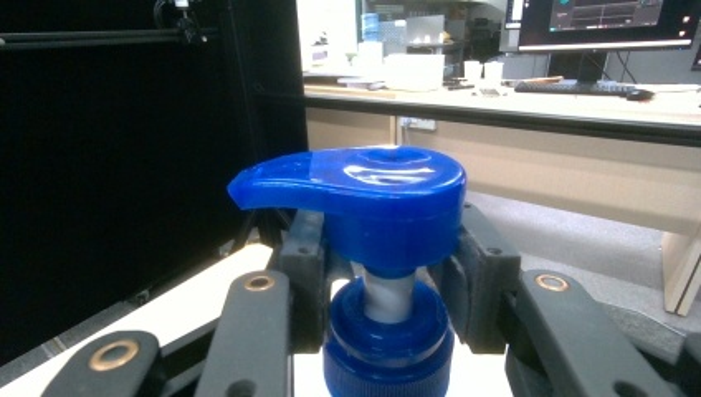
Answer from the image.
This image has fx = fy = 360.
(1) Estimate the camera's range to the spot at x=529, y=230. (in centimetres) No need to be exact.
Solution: 186 centimetres
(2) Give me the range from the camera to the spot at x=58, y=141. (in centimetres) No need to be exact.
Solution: 104 centimetres
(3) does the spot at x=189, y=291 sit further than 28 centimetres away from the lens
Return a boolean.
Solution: true
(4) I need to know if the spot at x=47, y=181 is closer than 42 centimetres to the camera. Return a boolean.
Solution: false
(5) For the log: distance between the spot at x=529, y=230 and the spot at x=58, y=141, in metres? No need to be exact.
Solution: 1.99 metres
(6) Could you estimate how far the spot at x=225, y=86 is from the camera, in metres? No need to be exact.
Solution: 1.40 metres
